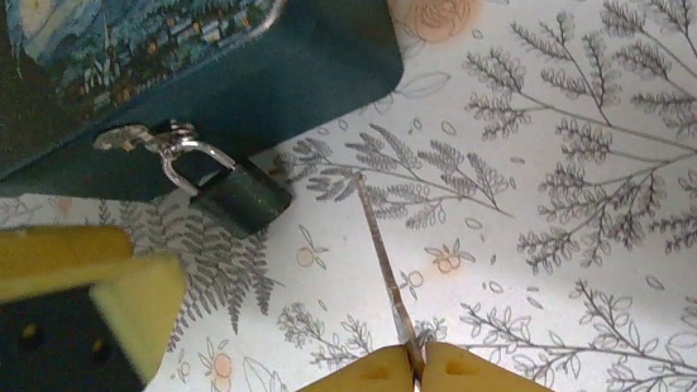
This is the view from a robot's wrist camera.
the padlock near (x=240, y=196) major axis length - 5.1 centimetres
